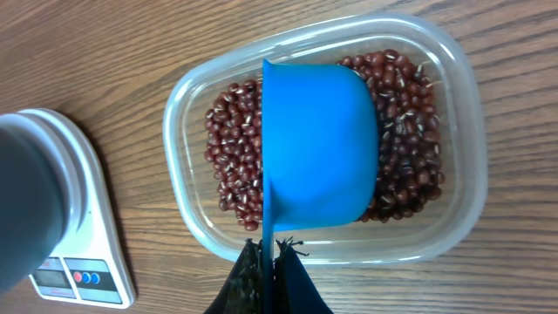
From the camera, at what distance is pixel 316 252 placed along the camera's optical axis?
0.722ft

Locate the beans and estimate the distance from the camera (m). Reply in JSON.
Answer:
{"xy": [231, 149], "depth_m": 0.170}

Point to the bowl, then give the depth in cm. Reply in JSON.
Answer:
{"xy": [30, 201], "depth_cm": 22.5}

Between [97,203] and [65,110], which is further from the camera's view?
[65,110]

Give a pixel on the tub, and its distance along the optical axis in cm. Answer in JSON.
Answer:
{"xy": [463, 201], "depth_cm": 12.1}

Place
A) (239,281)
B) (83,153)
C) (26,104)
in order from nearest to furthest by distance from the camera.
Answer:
(239,281), (83,153), (26,104)

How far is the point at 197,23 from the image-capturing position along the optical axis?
0.747ft

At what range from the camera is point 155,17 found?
241 mm

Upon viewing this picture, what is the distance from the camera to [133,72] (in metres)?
0.258

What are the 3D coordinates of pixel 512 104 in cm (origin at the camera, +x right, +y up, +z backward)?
(13.9, 3.0, -16.5)

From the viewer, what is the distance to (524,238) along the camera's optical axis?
17.4cm

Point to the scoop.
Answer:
(318,149)

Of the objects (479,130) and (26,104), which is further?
(26,104)

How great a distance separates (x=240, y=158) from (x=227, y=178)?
1.7 cm

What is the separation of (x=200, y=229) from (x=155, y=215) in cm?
13.2

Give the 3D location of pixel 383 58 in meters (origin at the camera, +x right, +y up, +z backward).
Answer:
(0.054, 0.049, -0.144)

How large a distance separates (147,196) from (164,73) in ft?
0.392

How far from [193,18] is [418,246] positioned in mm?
225

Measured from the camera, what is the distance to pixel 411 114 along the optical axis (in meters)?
0.142

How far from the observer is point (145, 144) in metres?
0.267

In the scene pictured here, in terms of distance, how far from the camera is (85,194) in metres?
0.271
